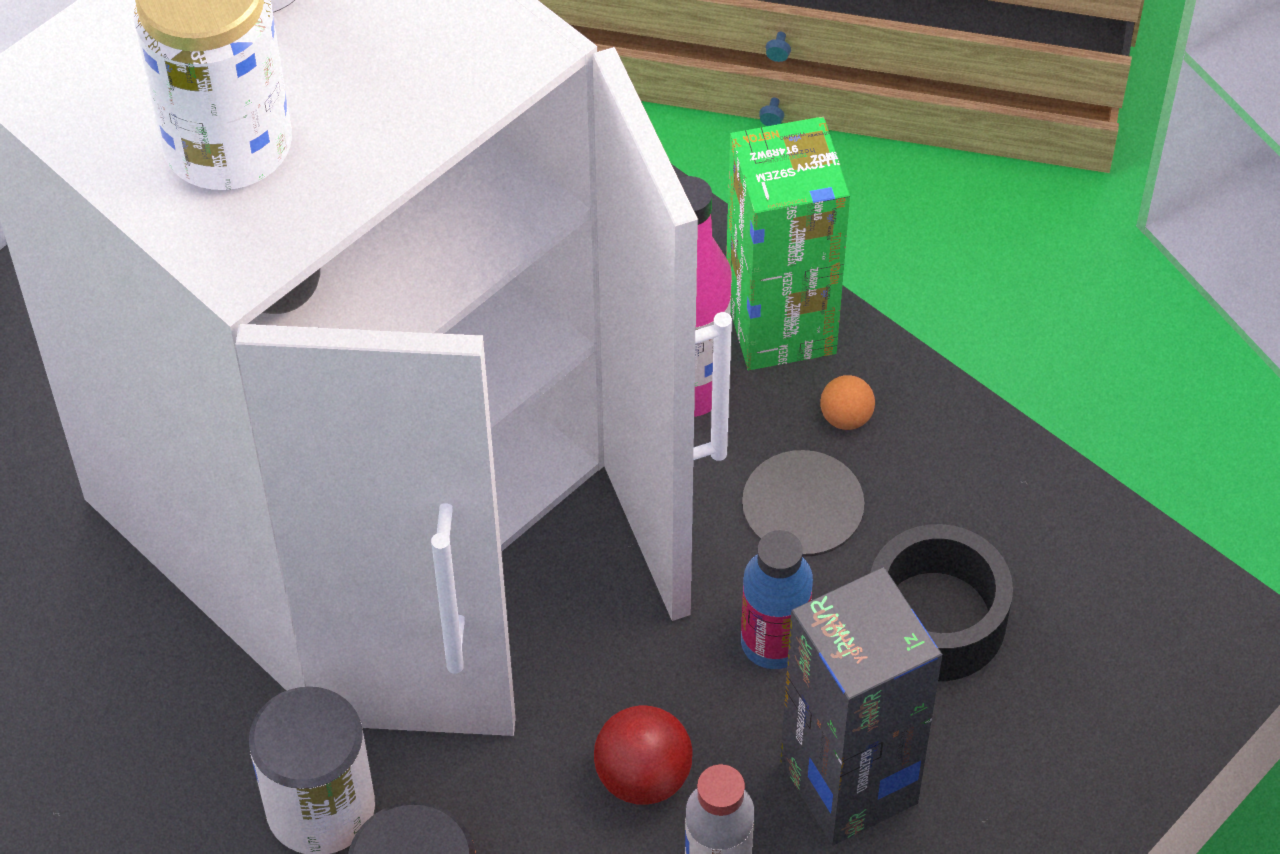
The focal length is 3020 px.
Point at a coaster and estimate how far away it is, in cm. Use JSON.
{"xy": [804, 500], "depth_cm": 218.4}
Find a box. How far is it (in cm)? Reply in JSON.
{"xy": [858, 704], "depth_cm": 187.6}
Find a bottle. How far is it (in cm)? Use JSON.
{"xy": [773, 597], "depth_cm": 203.7}
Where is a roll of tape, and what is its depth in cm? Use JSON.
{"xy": [966, 566], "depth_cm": 213.4}
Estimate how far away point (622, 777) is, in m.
2.013
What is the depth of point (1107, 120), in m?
3.336
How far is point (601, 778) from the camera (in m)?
2.031
